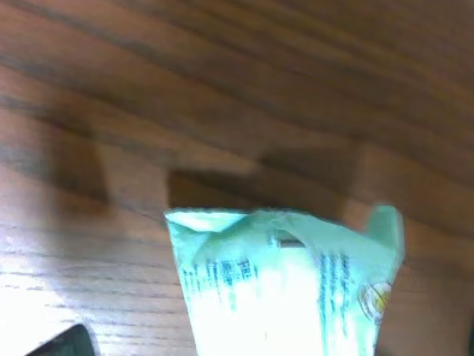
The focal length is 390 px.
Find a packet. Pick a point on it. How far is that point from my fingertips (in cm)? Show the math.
Where the fingertips would meet: pixel (271, 351), depth ≈ 9.5 cm
Packet: pixel (288, 277), depth ≈ 12.3 cm
Forward = object depth - fingertip depth = 12.3 - 9.5 = 2.8 cm
Right of the fingertips ≈ 0.5 cm
Down from the fingertips ≈ -1.3 cm
Total distance = √(forward² + right² + down²) = √(2.8² + 0.5² + (-1.3)²) = 3.1 cm
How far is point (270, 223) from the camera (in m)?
0.130
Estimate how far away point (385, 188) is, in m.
0.171
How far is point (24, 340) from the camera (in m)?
0.126
